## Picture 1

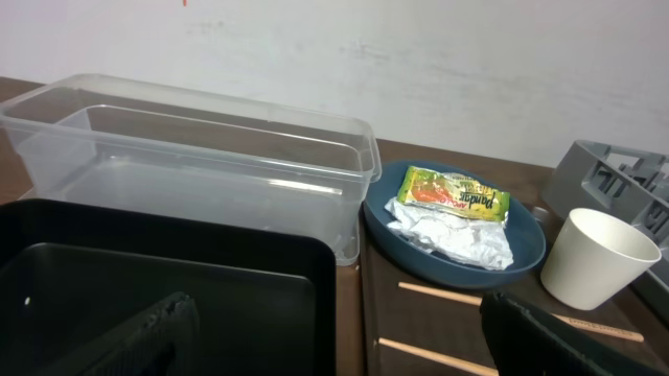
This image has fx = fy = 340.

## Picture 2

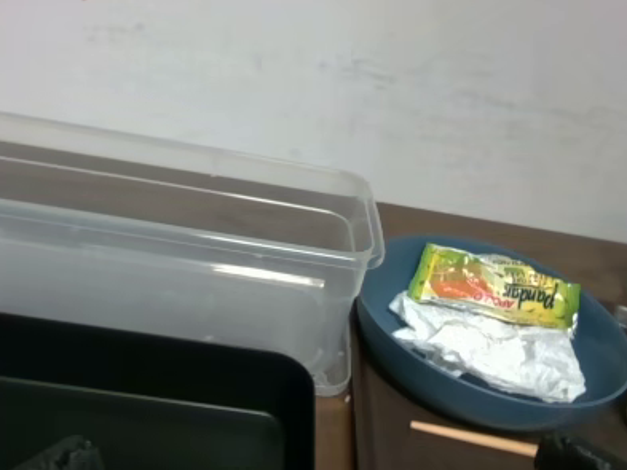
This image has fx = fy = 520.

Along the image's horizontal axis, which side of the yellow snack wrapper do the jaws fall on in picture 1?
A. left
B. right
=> A
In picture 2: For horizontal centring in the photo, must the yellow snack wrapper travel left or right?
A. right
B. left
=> B
